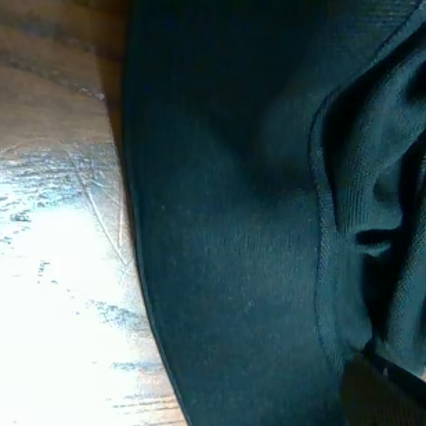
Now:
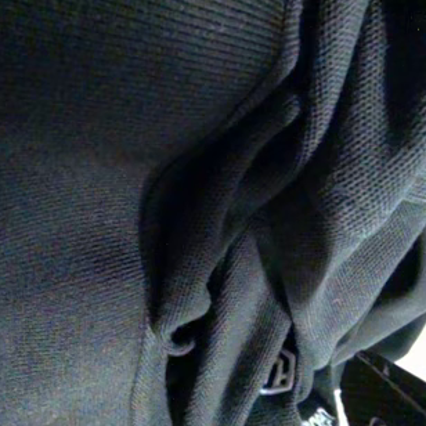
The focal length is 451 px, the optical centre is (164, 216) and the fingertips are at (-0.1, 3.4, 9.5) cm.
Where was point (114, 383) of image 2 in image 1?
[298, 284]
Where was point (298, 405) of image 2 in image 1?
out of view
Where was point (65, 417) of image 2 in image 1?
[259, 307]
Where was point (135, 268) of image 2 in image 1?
[306, 183]
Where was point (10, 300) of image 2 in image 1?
[211, 212]
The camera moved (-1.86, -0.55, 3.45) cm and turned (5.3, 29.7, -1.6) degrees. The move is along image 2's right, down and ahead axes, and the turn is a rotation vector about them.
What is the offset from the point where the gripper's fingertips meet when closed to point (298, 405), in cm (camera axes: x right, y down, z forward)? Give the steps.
Match in image 1: out of view, so can't triangulate
Depth ≈ 14.6 cm
Right of the camera = (x - centre x) × depth / focal length = (298 - 164) × 14.6 / 451 = 4.3 cm
Down from the camera = (y - centre y) × depth / focal length = (405 - 216) × 14.6 / 451 = 6.1 cm
From the fingertips = (right, down, depth) - fingertips = (4.3, 6.1, 14.6) - (-0.1, 3.4, 9.5) = (4.4, 2.7, 5.1) cm
Between the fingers? no
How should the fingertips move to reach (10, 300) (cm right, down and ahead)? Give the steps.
Match in image 1: (211, 212)
Lens distortion: small
Corrected for the turn = (211, 212) rotated by (-5.3, -29.7, 1.6) degrees = (-35, 254)
Shift in y = 254 - 300 = -46 px
Pixels from centre = 254 - 216 = 38 px
Depth = (focal length × move down - pixels from centre × move ahead) / shift = (451 × (-0.55) - 38 × 3.45) / (-46) = (-248.05 - 131.1) / (-46) = -379.15 / (-46) = 8.2 cm
Right of the camera = (x - centre x) × depth / focal length = (10 - 164) × 8.2 / 451 = -2.8 cm
Down from the camera = (y - centre y) × depth / focal length = (300 - 216) × 8.2 / 451 = 1.5 cm
From the fingertips = (right, down, depth) - fingertips = (-2.8, 1.5, 8.2) - (-0.1, 3.4, 9.5) = (-2.7, -1.9, -1.3) cm
Between the fingers? no
